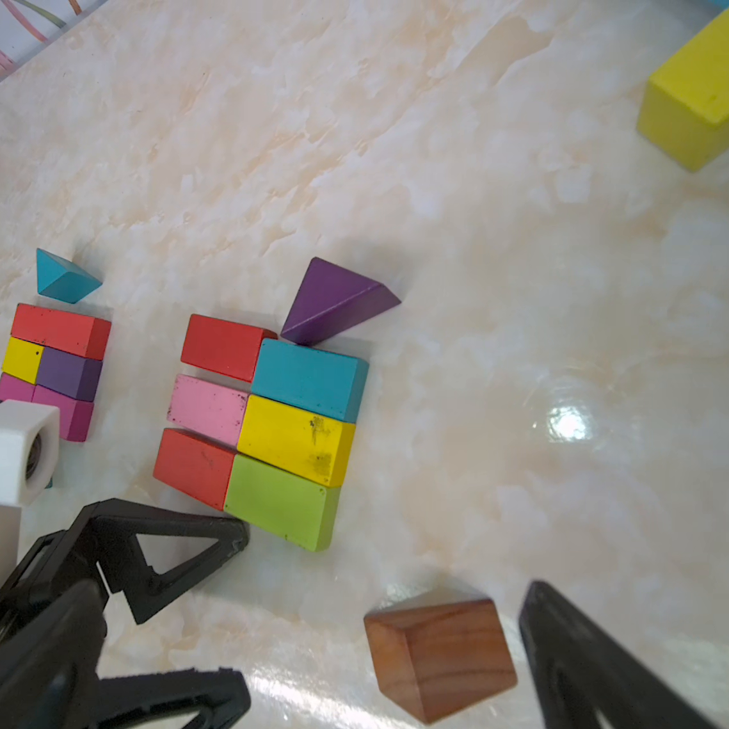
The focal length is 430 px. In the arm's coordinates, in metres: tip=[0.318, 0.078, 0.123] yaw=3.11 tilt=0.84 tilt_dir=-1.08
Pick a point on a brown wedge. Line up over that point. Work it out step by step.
Brown wedge: pixel (441, 651)
Going straight down, the gripper lands at: (437, 545)
Offset right in the image ≈ 0.005 m
Offset up in the image ≈ -0.033 m
Image right, in the arm's axes = (cos(yaw), sin(yaw)) = (cos(3.11), sin(3.11)) = (-1.000, 0.032)
Image up, in the arm's axes = (-sin(yaw), cos(yaw)) = (-0.032, -1.000)
Move = offset right × image right + offset up × image up = 0.005 × (-1.000, 0.032) + (-0.033) × (-0.032, -1.000) = (-0.004, 0.033) m
Target = tip + move = (0.318, 0.078) + (-0.004, 0.033) = (0.314, 0.111) m
Distance to move = √((-0.004)² + 0.033²) = 0.033 m
Already lined up (within 0.02 m)? 0.033 ≥ 0.02, so no
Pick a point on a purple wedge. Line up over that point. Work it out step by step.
Purple wedge: pixel (336, 301)
Going straight down, the gripper lands at: (437, 545)
Offset right in the image ≈ -0.032 m
Offset up in the image ≈ 0.103 m
Image right, in the arm's axes = (cos(yaw), sin(yaw)) = (cos(3.11), sin(3.11)) = (-1.000, 0.032)
Image up, in the arm's axes = (-sin(yaw), cos(yaw)) = (-0.032, -1.000)
Move = offset right × image right + offset up × image up = -0.032 × (-1.000, 0.032) + 0.103 × (-0.032, -1.000) = (0.029, -0.104) m
Target = tip + move = (0.318, 0.078) + (0.029, -0.104) = (0.347, -0.026) m
Distance to move = √(0.029² + (-0.104)²) = 0.108 m
Already lined up (within 0.02 m)? 0.108 ≥ 0.02, so no
